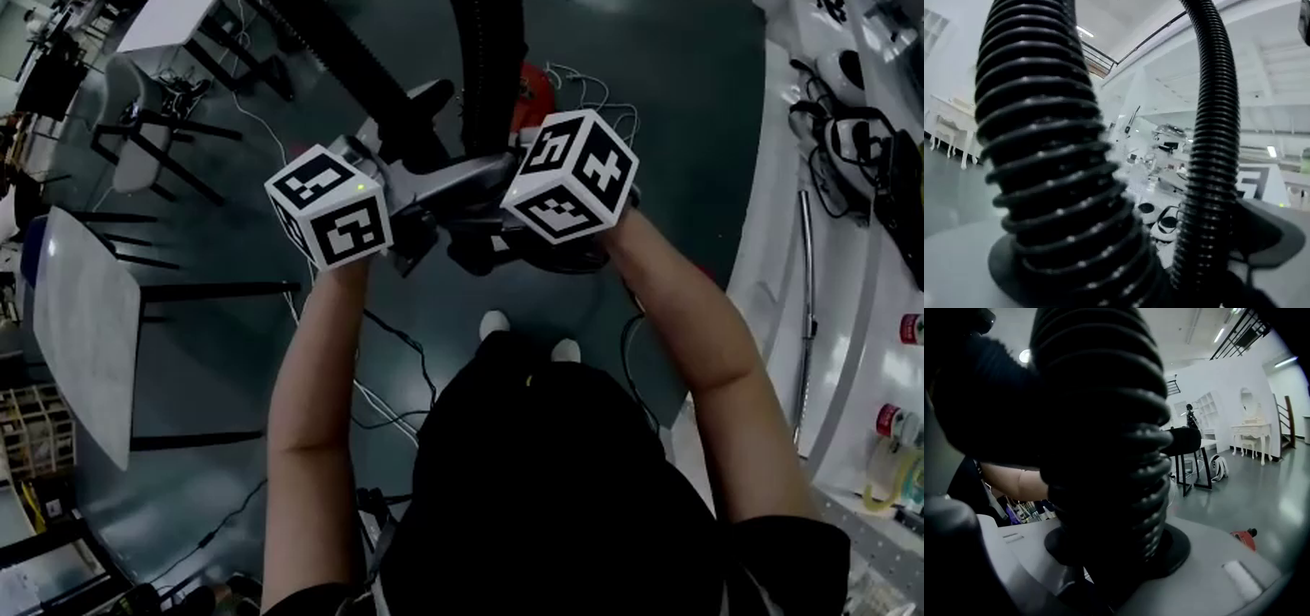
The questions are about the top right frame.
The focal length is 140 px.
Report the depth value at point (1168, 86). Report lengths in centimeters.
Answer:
273.3 centimeters
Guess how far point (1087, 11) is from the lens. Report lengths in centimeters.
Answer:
447.0 centimeters
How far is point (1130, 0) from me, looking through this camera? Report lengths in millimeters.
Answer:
3189 millimeters
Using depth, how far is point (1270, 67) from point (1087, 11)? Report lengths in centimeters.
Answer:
689.2 centimeters
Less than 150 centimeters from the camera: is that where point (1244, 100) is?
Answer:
yes
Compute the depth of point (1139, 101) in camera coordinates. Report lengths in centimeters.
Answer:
203.1 centimeters
